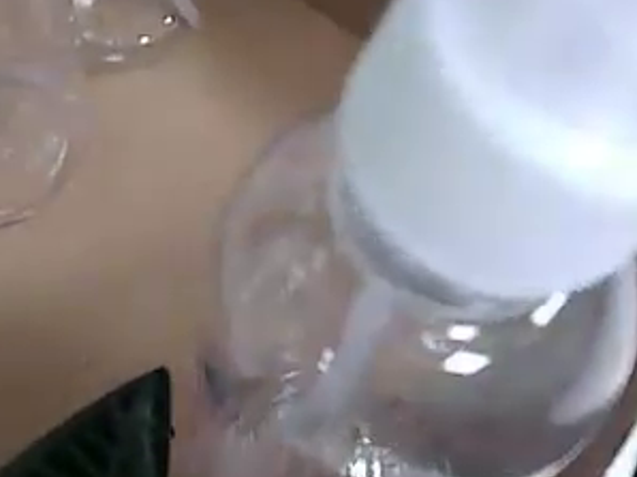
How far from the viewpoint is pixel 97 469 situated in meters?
0.112

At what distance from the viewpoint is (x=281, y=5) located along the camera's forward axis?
22.2 centimetres

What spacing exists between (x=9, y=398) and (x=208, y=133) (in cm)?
7.0

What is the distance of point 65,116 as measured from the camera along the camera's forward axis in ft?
0.654

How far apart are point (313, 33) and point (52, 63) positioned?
0.190 feet

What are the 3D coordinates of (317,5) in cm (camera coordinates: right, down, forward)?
(0.0, -5.2, 22.0)

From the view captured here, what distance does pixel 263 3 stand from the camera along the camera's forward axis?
0.222 meters

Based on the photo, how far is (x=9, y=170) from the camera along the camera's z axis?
0.192 meters

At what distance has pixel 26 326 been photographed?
7.17 inches

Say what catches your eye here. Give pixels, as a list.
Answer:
- bottle (556, 93)

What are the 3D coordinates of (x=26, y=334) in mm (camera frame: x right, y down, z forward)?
(-56, 18, 181)

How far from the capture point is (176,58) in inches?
8.41

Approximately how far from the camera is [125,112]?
20.6cm
